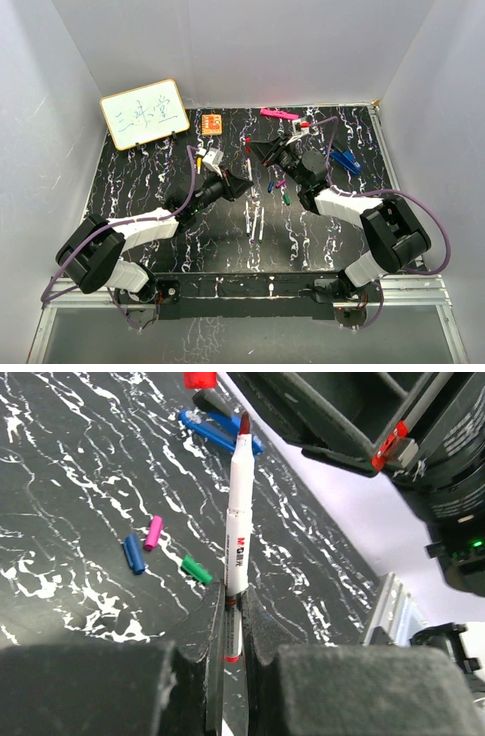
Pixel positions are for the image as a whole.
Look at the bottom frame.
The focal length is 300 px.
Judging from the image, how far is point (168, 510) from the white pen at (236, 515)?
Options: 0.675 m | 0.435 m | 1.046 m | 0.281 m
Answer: 0.281 m
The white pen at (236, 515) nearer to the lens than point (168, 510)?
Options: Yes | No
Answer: Yes
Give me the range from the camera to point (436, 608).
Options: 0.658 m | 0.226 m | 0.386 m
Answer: 0.658 m
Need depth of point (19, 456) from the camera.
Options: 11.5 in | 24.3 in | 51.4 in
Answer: 11.5 in
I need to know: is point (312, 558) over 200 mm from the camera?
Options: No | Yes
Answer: Yes
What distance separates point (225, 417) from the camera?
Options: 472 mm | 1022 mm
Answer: 472 mm
